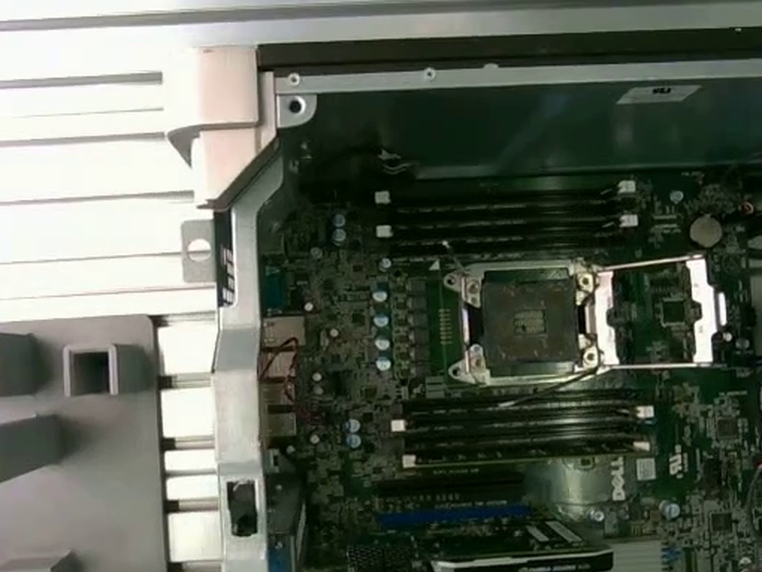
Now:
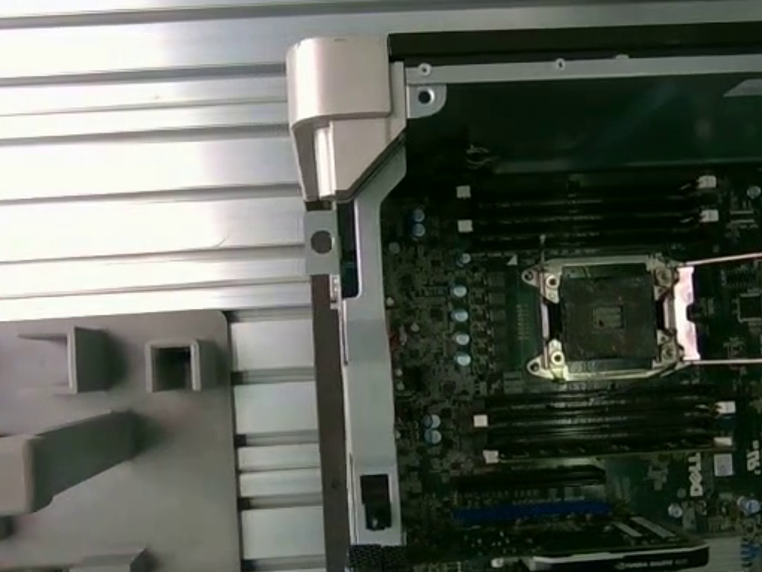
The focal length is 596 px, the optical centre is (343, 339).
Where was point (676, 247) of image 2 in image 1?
[598, 251]
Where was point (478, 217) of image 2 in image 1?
[398, 222]
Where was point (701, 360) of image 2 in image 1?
[621, 365]
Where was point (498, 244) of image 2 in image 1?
[419, 249]
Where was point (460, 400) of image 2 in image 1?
[382, 405]
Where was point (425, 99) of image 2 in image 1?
[296, 108]
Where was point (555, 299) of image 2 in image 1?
[477, 303]
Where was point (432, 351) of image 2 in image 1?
[354, 356]
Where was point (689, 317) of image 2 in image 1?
[609, 321]
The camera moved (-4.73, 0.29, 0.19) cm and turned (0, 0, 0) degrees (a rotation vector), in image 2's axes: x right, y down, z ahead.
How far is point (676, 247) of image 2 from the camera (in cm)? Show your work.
In image 1: (598, 251)
Lens distortion: small
With the camera's turn undone = (598, 251) rotated by (0, 0, 0) degrees = (598, 251)
Shift in x = 598 - 676 = -78 px
Pixels from centre = 598 - 343 = 255 px
Depth = (focal length × move right - pixels from centre × move ahead) / shift = (596 × (-4.73) - 255 × 0.19) / (-78) = (-2819.08 - 48.45) / (-78) = -2867.53 / (-78) = 36.8 cm
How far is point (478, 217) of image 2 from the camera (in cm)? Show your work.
In image 1: (398, 222)
Lens distortion: small
With the camera's turn undone = (398, 222) rotated by (0, 0, 0) degrees = (398, 222)
Shift in x = 398 - 478 = -80 px
Pixels from centre = 398 - 343 = 55 px
Depth = (focal length × move right - pixels from centre × move ahead) / shift = (596 × (-4.73) - 55 × 0.19) / (-80) = (-2819.08 - 10.45) / (-80) = -2829.53 / (-80) = 35.4 cm
